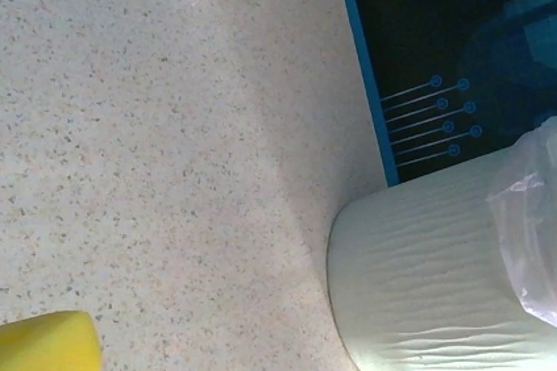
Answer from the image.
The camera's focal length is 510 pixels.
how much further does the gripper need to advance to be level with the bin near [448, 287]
0.294 m more.
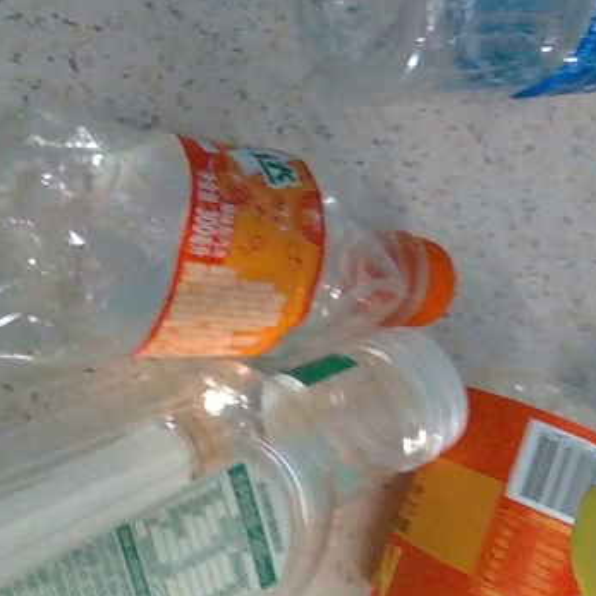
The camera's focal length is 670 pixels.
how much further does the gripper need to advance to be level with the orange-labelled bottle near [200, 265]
0.064 m more.
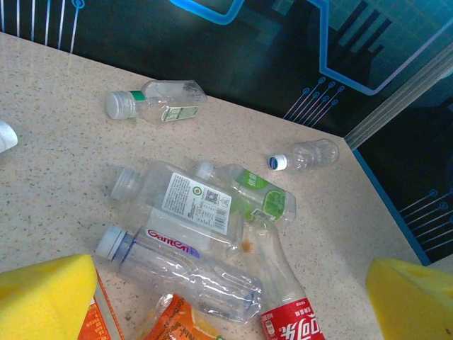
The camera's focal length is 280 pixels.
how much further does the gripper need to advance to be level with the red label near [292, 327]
0.118 m more.
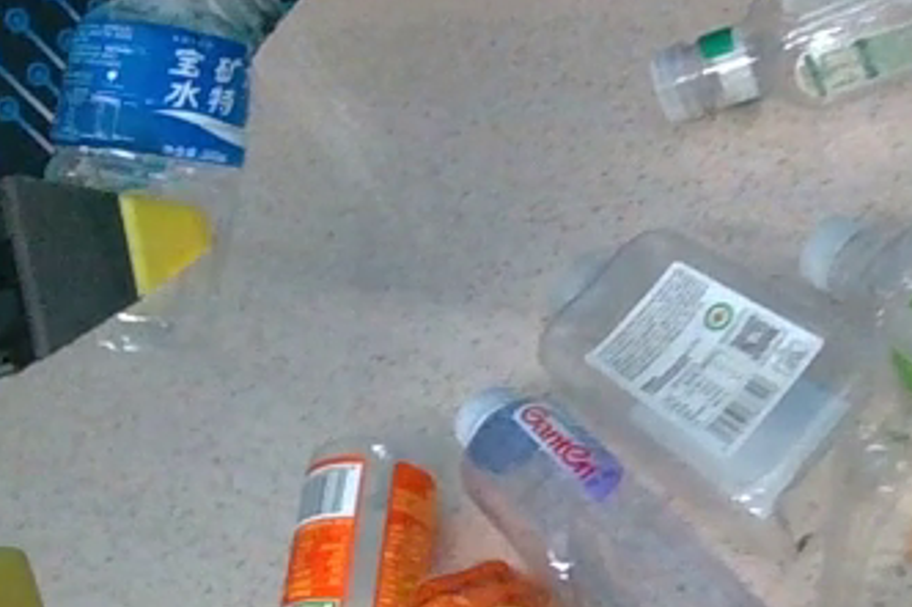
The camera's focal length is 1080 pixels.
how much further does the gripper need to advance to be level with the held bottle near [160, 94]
0.281 m more.
